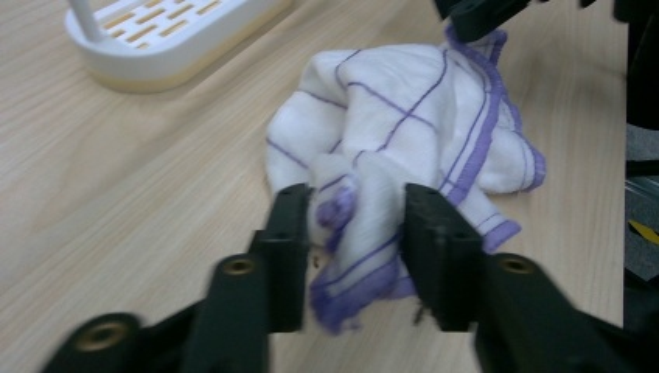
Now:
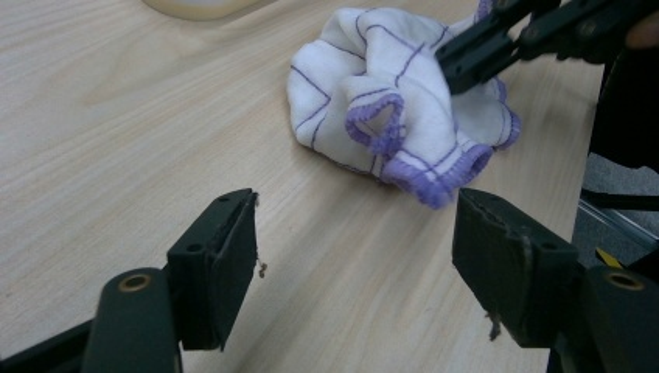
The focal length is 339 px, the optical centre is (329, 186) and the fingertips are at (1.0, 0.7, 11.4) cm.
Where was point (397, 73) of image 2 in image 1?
[374, 149]
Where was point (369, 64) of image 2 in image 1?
[344, 139]
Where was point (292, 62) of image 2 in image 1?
[268, 135]
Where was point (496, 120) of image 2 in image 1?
[516, 160]
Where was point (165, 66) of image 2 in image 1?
[124, 160]
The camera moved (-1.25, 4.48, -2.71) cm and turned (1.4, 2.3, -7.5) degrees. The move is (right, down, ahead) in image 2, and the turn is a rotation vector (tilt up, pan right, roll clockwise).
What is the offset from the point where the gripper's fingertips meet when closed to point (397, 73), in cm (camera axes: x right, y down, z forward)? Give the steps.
Same point in image 1: (374, 149)
Lens distortion: small
Without the rotation = (374, 149) rotated by (-1.4, -2.3, 7.5) degrees = (364, 163)
Shift in y = 163 - 73 = 90 px
Pixels from centre = 163 - 186 = -23 px
Depth = (focal length * move down - pixels from centre * move ahead) / shift = (339 * 4.48 - (-23) * (-2.71)) / 90 = (1518.72 - 62.33) / 90 = 1456.39 / 90 = 16.2 cm
Right of the camera = (x - centre x) * depth / focal length = (397 - 329) * 16.2 / 339 = 3.2 cm
Down from the camera = (y - centre y) * depth / focal length = (73 - 186) * 16.2 / 339 = -5.4 cm
From the fingertips = (right, down, depth) - fingertips = (3.2, -5.4, 16.2) - (1.0, 0.7, 11.4) = (2.2, -6.1, 4.8) cm
If I closed now, would that point be between the fingertips? no
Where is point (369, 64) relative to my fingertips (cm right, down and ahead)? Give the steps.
Same point in image 1: (344, 139)
Lens distortion: small
Without the rotation = (344, 139) rotated by (-1.4, -2.3, 7.5) degrees = (336, 149)
Shift in y = 149 - 64 = 85 px
Pixels from centre = 149 - 186 = -37 px
Depth = (focal length * move down - pixels from centre * move ahead) / shift = (339 * 4.48 - (-37) * (-2.71)) / 85 = (1518.72 - 100.27) / 85 = 1418.45 / 85 = 16.7 cm
Right of the camera = (x - centre x) * depth / focal length = (369 - 329) * 16.7 / 339 = 2.0 cm
Down from the camera = (y - centre y) * depth / focal length = (64 - 186) * 16.7 / 339 = -6.0 cm
From the fingertips = (right, down, depth) - fingertips = (2.0, -6.0, 16.7) - (1.0, 0.7, 11.4) = (1.0, -6.7, 5.3) cm
If I closed now, would that point be between the fingertips? no
